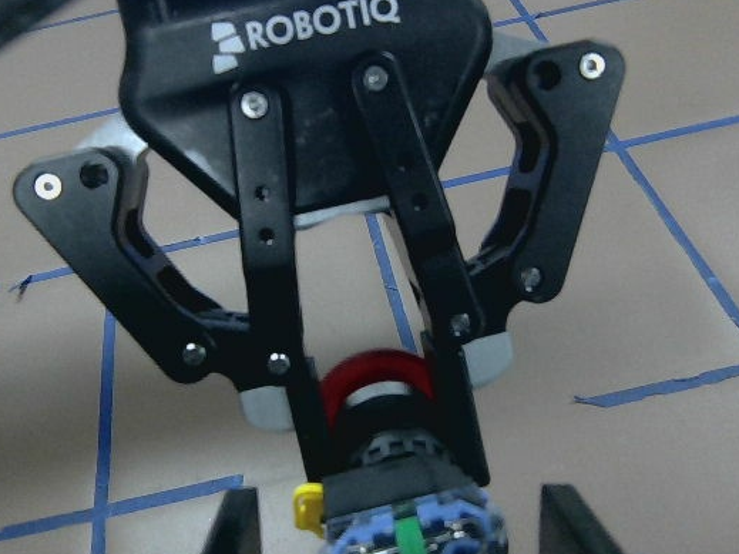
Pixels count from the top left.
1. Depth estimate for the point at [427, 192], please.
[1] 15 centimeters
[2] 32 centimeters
[1] 15 centimeters
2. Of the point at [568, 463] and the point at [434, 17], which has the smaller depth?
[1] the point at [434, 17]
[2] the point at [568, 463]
[1] the point at [434, 17]
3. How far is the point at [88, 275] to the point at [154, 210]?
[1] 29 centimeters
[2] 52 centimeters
[2] 52 centimeters
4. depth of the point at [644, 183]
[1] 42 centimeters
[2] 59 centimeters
[2] 59 centimeters
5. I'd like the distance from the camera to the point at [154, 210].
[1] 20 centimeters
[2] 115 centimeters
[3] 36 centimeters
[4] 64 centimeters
[4] 64 centimeters
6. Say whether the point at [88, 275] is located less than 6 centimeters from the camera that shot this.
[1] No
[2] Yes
[1] No
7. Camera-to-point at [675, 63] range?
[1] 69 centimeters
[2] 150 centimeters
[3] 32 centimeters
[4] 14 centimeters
[1] 69 centimeters
